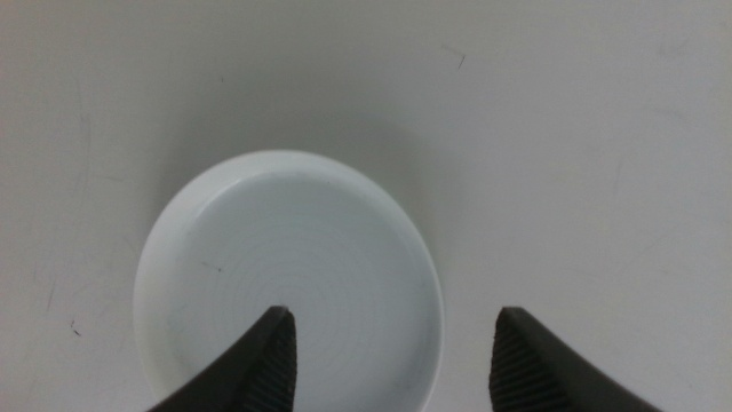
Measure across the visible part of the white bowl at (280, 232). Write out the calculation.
Actual size ≈ 17.1 cm
Edge pixels: (140, 266), (440, 295)
Apparent size = √((440 - 140)² + (295 - 266)²) = 301 px
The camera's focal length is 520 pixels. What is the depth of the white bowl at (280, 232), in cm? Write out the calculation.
Distance = focal length × actual size / apparent size = 520 × 17.1 / 301 = 29.5 cm
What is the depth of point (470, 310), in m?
0.29
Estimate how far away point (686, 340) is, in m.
0.27
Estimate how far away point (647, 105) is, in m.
0.27
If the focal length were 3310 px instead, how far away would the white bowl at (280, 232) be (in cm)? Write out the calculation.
Distance = focal length × actual size / apparent size = 3310 × 17.1 / 301 = 188.0 cm
